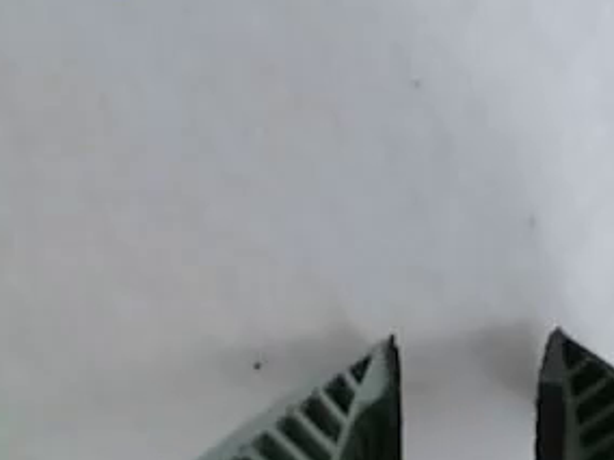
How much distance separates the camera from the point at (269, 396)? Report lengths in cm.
12.5
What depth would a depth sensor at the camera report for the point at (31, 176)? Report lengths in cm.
12.4
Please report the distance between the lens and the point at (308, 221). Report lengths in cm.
12.2
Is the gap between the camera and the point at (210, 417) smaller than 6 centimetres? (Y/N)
N
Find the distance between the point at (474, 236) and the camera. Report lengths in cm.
12.0
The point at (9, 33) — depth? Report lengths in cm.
12.2
